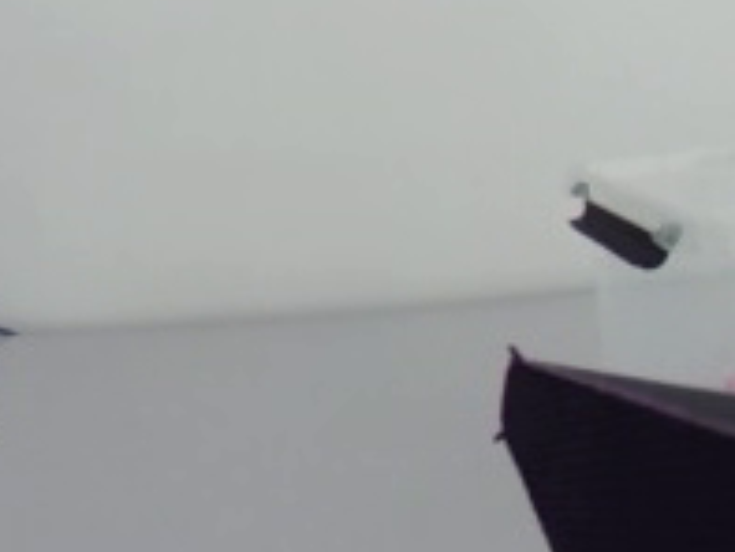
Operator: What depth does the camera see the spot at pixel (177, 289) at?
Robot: About 805 mm
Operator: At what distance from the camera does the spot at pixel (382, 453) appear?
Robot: About 540 mm
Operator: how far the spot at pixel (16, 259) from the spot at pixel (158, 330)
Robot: About 159 mm
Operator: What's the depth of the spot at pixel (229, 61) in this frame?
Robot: About 749 mm
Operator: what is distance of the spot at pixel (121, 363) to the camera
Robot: About 719 mm
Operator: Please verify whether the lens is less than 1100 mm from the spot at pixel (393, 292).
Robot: Yes
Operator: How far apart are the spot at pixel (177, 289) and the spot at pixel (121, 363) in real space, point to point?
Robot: About 113 mm
